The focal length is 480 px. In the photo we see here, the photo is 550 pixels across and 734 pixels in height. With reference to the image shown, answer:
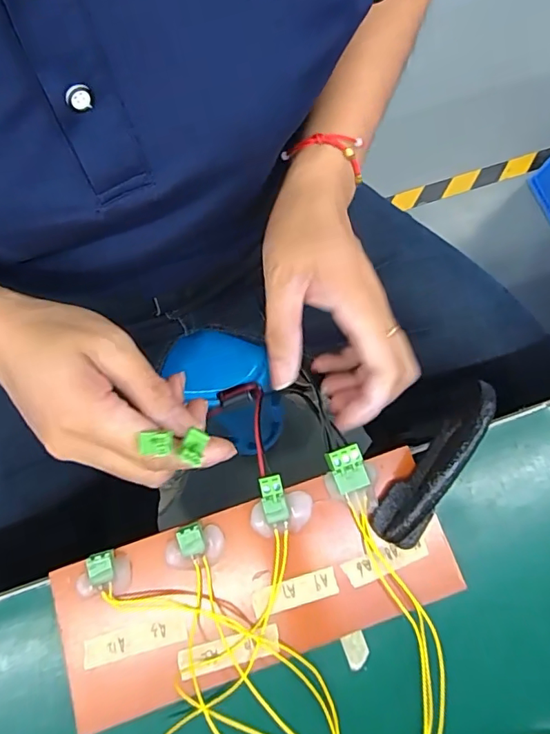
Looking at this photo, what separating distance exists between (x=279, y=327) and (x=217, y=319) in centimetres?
22.9

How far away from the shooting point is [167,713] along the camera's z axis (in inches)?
10.11

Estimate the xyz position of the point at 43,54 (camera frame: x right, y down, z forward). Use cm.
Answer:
(-8.8, -11.8, 16.5)

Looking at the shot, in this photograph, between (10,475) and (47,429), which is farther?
(10,475)

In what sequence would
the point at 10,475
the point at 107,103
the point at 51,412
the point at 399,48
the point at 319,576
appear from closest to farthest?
1. the point at 107,103
2. the point at 51,412
3. the point at 319,576
4. the point at 399,48
5. the point at 10,475

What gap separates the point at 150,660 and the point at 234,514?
77 mm

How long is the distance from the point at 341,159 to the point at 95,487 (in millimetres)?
359

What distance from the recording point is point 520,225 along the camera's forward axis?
1.179 meters

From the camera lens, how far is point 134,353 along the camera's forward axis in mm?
258

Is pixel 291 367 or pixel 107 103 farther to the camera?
pixel 291 367

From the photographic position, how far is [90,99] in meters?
0.186

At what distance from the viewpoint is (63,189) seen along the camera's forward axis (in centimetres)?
21.1

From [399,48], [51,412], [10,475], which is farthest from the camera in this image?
[10,475]

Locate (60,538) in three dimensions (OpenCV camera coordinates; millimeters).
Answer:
(-186, 145, 428)

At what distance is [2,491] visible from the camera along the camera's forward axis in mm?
401

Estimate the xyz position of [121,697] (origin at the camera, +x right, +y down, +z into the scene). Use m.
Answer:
(-0.075, 0.156, 0.250)

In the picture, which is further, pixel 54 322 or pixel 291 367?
pixel 291 367

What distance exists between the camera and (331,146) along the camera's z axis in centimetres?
30.0

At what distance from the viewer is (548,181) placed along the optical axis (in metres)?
1.084

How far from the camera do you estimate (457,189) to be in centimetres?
114.5

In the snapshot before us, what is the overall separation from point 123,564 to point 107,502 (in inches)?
8.68

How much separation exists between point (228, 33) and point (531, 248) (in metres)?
1.174

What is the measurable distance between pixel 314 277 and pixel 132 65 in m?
0.145
